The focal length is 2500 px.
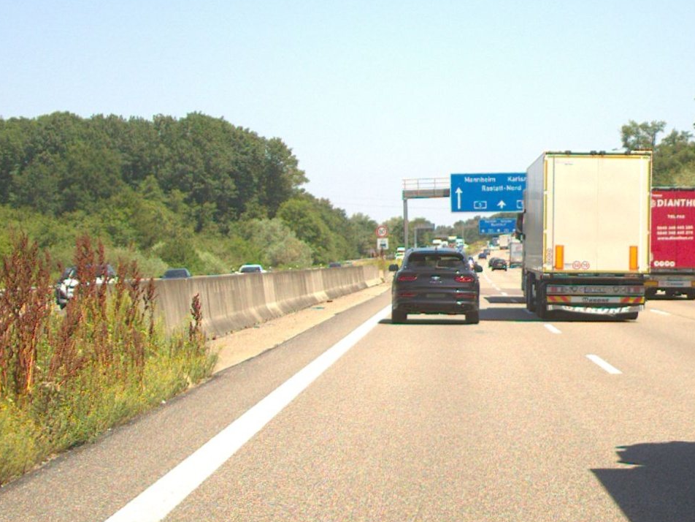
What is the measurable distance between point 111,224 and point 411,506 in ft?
49.2

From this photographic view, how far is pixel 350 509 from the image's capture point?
14.7 metres

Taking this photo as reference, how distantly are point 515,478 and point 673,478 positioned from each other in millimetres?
1074

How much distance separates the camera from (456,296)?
5429 centimetres

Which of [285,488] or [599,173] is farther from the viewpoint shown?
[599,173]

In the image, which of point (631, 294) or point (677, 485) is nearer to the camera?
point (677, 485)

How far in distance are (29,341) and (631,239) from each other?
124 ft

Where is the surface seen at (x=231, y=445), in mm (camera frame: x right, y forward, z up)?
(-902, 19408, -1415)

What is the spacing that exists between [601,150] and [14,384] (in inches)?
1587

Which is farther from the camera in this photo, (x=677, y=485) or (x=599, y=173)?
(x=599, y=173)

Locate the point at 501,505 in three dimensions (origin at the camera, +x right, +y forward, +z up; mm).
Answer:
(918, 14943, -1454)

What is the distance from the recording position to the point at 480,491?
51.8ft

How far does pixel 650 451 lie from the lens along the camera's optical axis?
1895 cm

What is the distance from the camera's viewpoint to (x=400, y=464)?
1778 centimetres

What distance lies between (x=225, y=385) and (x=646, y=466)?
1068 centimetres

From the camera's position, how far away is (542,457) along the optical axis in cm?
1855

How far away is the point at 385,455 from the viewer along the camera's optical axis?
61.1 ft

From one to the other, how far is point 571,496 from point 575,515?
108 centimetres

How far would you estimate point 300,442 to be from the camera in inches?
771

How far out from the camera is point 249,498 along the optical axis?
15.3m

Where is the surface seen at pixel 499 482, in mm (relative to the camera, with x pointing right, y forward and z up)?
(1000, 16451, -1451)
